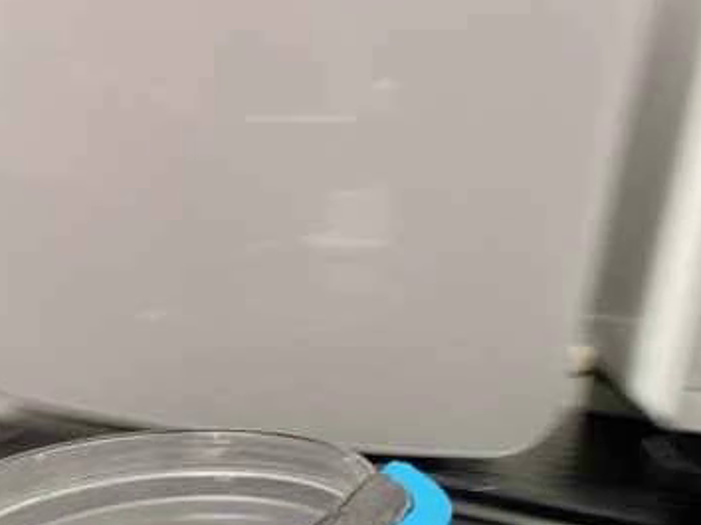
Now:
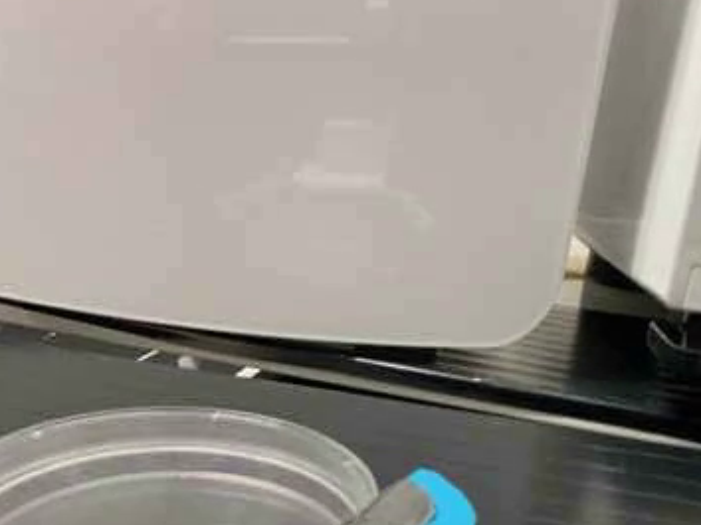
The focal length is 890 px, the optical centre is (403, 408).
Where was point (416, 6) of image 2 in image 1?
[430, 148]
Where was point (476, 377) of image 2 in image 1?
[481, 486]
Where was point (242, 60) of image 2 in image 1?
[268, 192]
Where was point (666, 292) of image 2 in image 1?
[667, 410]
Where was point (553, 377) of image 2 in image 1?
[556, 487]
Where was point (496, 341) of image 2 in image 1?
[501, 451]
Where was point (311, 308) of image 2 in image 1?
[326, 418]
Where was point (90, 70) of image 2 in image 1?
[126, 198]
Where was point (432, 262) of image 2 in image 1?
[442, 377]
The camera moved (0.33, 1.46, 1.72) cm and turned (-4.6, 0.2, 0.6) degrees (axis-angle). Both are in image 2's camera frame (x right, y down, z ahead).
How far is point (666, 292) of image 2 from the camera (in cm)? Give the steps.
Match in image 1: (667, 410)
Lens distortion: small
With the camera's turn undone = (667, 410) rotated by (4.6, -0.2, -0.6) degrees = (664, 336)
Shift in y = 336 - 292 = 44 px
Pixels from centre = 336 - 408 = -72 px
Depth = (focal length · move down - pixels from centre · move ahead) / shift = (890 · 1.46 - (-72) · 1.72) / 44 = (1299.4 - (-123.84)) / 44 = 1423.24 / 44 = 32.3 cm
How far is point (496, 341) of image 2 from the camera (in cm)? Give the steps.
Match in image 1: (501, 451)
Lens distortion: small
With the camera's turn undone = (501, 451) rotated by (4.6, -0.2, -0.6) degrees = (498, 378)
Shift in y = 378 - 341 = 37 px
Pixels from centre = 378 - 408 = -30 px
Depth = (focal length · move down - pixels from centre · move ahead) / shift = (890 · 1.46 - (-30) · 1.72) / 37 = (1299.4 - (-51.6)) / 37 = 1351 / 37 = 36.5 cm
